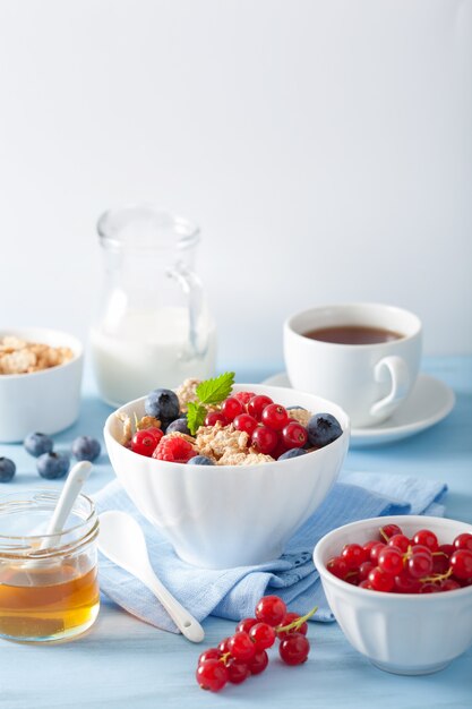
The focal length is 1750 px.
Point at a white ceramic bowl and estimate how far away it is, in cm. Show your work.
Position in the image: (229, 493)
Opposite edges: (134, 502), (335, 477)
Size in the image = √((335 - 134)² + (502 - 477)²) = 203 px
Actual size ≈ 11.7 cm
Distance from the camera = focal length × actual size / size in the image = 1750 × 11.7 / 203 = 100.9 cm
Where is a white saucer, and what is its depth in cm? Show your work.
Position in the image: (404, 417)
Opposite edges: (264, 383), (449, 410)
Size in the image = √((449 - 264)² + (410 - 383)²) = 187 px
Actual size ≈ 13.7 cm
Distance from the camera = focal length × actual size / size in the image = 1750 × 13.7 / 187 = 128.2 cm
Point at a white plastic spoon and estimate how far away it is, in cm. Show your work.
Position in the image: (138, 565)
Opposite edges: (102, 513), (199, 641)
Size in the image = √((199 - 102)² + (641 - 513)²) = 161 px
Actual size ≈ 9.6 cm
Distance from the camera = focal length × actual size / size in the image = 1750 × 9.6 / 161 = 104.3 cm
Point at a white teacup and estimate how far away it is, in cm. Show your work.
Position in the image: (353, 360)
Opposite edges: (284, 341), (418, 370)
Size in the image = √((418 - 284)² + (370 - 341)²) = 137 px
Actual size ≈ 9.7 cm
Distance from the camera = focal length × actual size / size in the image = 1750 × 9.7 / 137 = 123.9 cm
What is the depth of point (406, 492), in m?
1.13
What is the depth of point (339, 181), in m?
1.39
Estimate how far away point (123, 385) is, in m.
1.30
